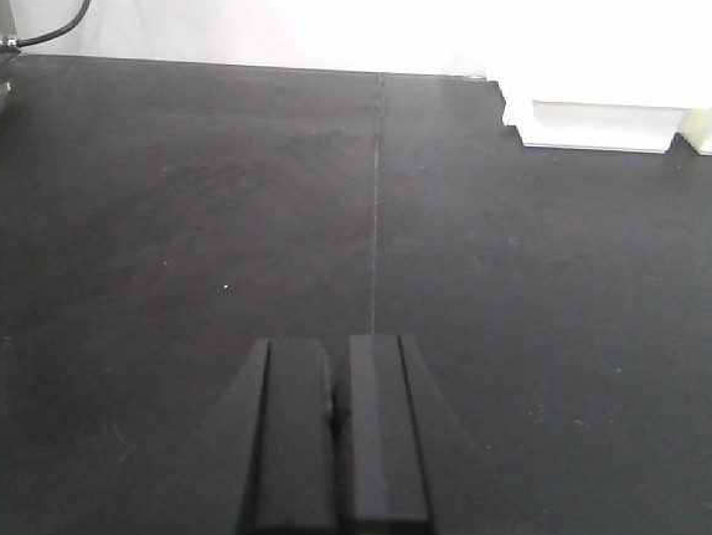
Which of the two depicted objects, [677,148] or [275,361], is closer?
[275,361]

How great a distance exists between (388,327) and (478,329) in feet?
0.171

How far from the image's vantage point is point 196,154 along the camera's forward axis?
1.745 feet

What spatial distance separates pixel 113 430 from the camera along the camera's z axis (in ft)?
0.955

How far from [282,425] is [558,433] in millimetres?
249

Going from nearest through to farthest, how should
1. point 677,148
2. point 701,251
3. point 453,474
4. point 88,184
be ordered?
point 453,474 → point 701,251 → point 88,184 → point 677,148

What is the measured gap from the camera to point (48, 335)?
0.339 m

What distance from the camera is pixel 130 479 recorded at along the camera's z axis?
0.889 ft

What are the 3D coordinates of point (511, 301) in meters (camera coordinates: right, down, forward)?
(0.097, 0.020, 0.386)

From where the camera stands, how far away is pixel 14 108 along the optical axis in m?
0.594

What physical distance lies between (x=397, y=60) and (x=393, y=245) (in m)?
0.396

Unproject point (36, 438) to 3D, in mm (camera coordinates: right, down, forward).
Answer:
(-148, 79, 284)

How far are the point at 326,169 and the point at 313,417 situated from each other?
0.444m

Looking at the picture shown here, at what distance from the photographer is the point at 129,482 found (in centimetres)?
27.0

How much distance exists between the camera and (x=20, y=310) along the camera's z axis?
13.93 inches

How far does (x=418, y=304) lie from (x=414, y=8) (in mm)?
466

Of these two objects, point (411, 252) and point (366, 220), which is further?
point (366, 220)

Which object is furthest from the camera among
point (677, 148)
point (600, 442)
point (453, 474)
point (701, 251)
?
point (677, 148)

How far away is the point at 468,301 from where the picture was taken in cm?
38.4

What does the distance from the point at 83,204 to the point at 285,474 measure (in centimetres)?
42.7

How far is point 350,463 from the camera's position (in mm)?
82

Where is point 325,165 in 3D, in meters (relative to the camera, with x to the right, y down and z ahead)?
(-0.026, -0.089, 0.526)

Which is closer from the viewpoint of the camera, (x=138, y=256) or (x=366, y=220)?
(x=138, y=256)
